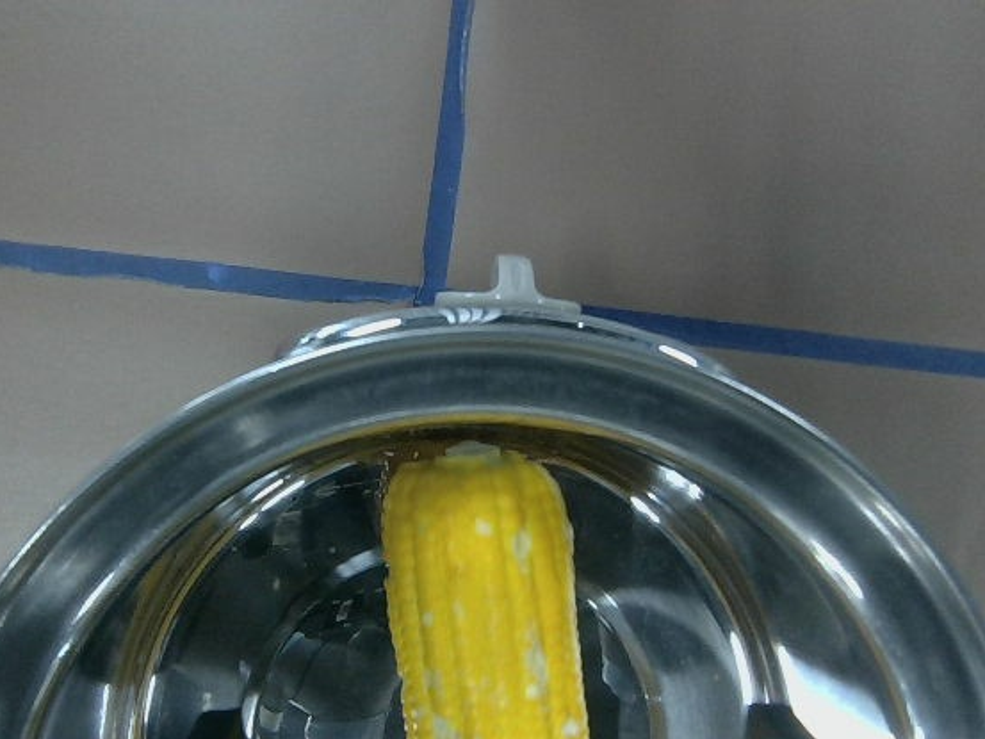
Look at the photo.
> how far is the lid away from the gripper tips
4 in.
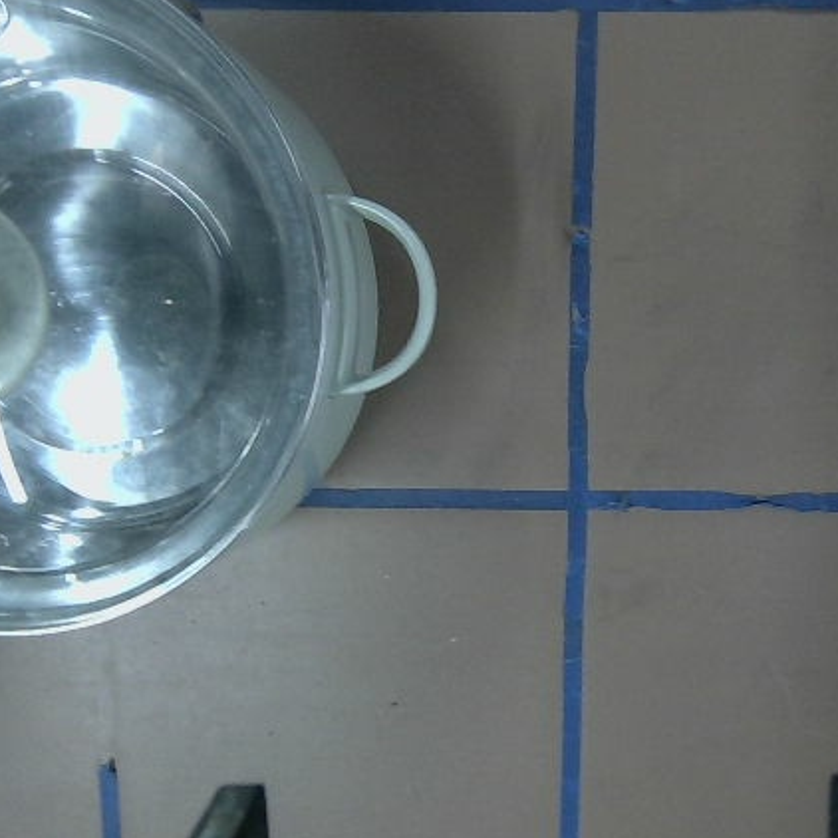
> how far is the lid located at (80, 279) away from the gripper tips
12 in.
